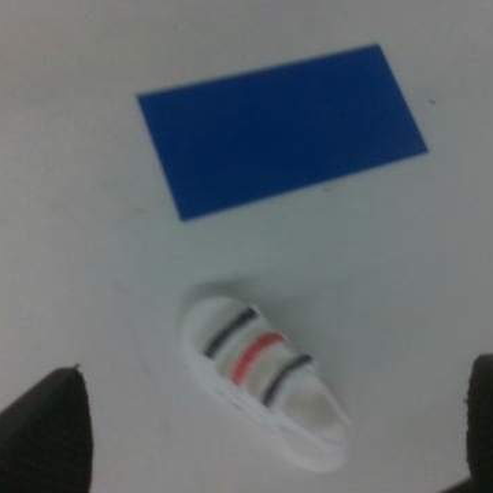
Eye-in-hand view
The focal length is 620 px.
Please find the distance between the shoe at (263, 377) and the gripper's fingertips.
Around 23.2 centimeters
